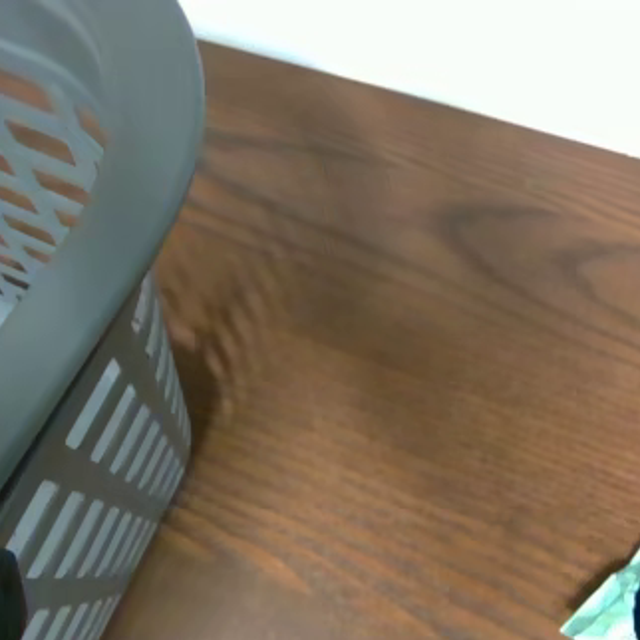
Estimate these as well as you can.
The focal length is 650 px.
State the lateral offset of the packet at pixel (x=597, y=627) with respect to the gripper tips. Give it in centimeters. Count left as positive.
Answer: -15.1
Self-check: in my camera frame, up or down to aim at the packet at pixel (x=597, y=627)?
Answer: down
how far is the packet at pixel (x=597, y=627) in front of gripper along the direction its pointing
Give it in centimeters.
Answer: 18.2
